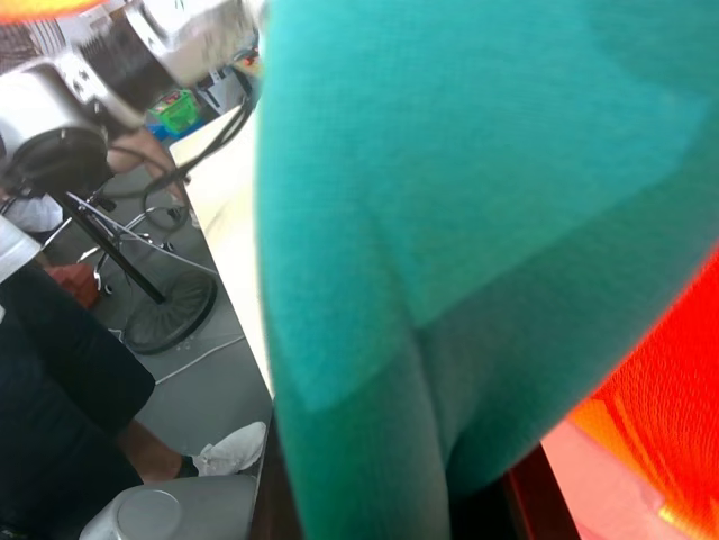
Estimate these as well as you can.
<question>I want to know how far the teal strap located at 449,282 is from the camera. Measure in metres. Reply in plain English.</question>
<answer>0.054 meters from the camera.</answer>
<question>I want to know how far the point at 82,125 is from the camera. Measure in metres. Reply in plain English.</question>
<answer>Approximately 0.284 meters.</answer>
<question>how far apart the teal strap located at 449,282 and the point at 82,125
Measure in metres. Reply in plain English.</question>
<answer>approx 0.312 meters</answer>
<question>Where along the depth axis is the point at 629,95, counting from the camera (metres)? Reply in plain English.</question>
<answer>0.051 meters, roughly.</answer>
<question>What's the as-the-crow-flies distance from the point at 179,18 to the point at 556,147 (metres)? Reply in plain English.</question>
<answer>It's about 0.297 meters.</answer>
